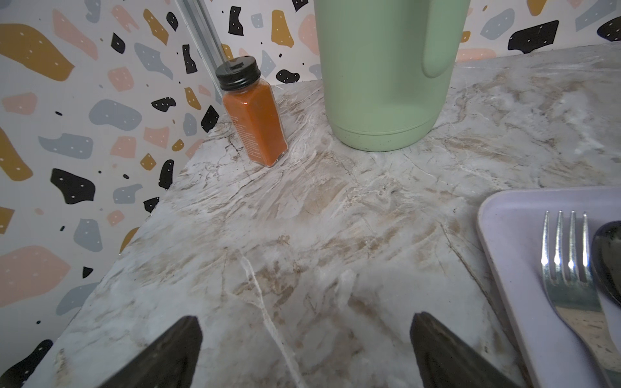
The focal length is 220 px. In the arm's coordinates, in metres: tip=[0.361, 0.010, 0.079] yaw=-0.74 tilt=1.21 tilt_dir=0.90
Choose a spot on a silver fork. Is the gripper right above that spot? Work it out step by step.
Silver fork: pixel (563, 287)
Spot straight below the gripper: (326, 353)
Offset right in the image ≈ 0.154 m
Offset up in the image ≈ 0.027 m
Image right, in the arm's axes = (cos(yaw), sin(yaw)) = (cos(-0.74), sin(-0.74)) = (0.738, -0.674)
Image up, in the arm's axes = (-sin(yaw), cos(yaw)) = (0.674, 0.738)
Move = offset right · image right + offset up · image up = 0.154 · (0.738, -0.674) + 0.027 · (0.674, 0.738) = (0.132, -0.084) m
Target = tip + move = (0.361, 0.010) + (0.132, -0.084) = (0.493, -0.074) m
Length of the move = √(0.132² + (-0.084)²) = 0.156 m
Lined up (within 0.02 m)? 0.156 ≥ 0.02, so no
